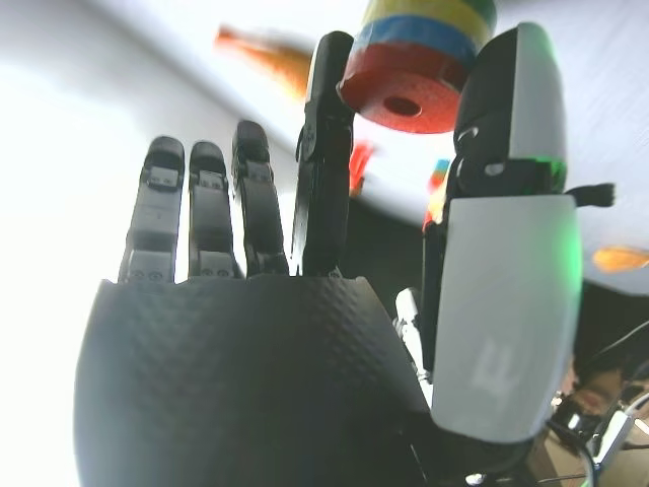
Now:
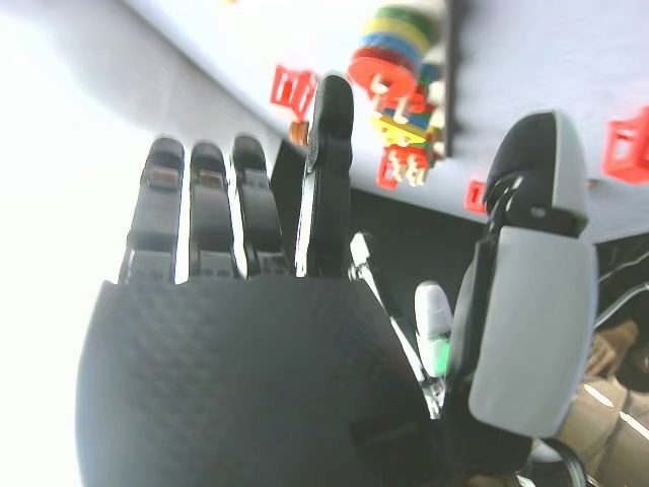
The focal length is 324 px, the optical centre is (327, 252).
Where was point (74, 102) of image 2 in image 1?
[134, 164]
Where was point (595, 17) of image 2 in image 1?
out of view
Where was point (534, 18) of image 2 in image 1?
[608, 141]
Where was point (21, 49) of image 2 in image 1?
[91, 122]
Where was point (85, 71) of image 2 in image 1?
[145, 135]
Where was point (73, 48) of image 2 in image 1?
[136, 116]
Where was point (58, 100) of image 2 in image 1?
[120, 164]
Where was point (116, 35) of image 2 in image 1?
[174, 99]
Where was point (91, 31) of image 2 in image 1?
[153, 99]
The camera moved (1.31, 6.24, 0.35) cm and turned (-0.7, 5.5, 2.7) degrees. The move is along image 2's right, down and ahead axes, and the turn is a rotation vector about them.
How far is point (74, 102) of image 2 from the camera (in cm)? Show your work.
Match in image 1: (134, 164)
Lens distortion: too large to triangulate
Depth by eye ≈ 30.6 cm
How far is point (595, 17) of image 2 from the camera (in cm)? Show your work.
Match in image 1: out of view, so can't triangulate
Depth by eye ≈ 15.5 cm
